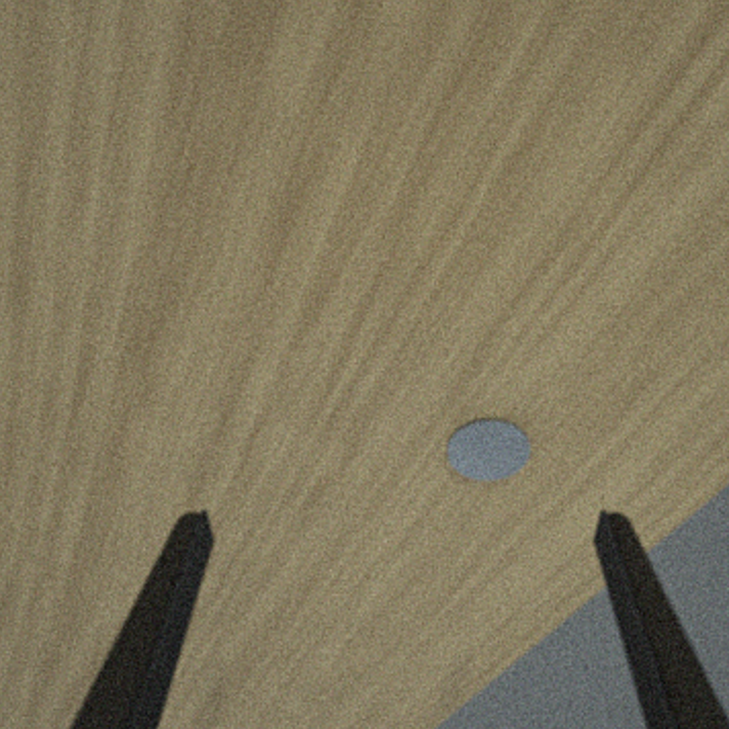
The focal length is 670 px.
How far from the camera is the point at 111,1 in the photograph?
0.386ft

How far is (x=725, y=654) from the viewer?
1.310 m

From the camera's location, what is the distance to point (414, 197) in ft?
0.435

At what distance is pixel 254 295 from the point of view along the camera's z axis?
151 mm

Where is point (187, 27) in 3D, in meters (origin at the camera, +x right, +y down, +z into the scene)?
(-0.030, -0.057, 0.119)

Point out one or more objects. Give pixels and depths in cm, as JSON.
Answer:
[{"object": "coin", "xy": [488, 449], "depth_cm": 17.0}]

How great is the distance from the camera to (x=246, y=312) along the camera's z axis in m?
0.153

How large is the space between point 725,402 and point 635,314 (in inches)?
1.45

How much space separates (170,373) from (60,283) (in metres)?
0.031

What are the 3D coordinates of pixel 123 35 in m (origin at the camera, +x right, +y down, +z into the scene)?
(-0.041, -0.056, 0.121)

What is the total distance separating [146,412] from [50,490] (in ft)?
0.154

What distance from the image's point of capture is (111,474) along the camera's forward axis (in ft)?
0.629

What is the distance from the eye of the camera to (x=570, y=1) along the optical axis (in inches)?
4.29

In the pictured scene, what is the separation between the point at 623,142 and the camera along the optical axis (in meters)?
0.121
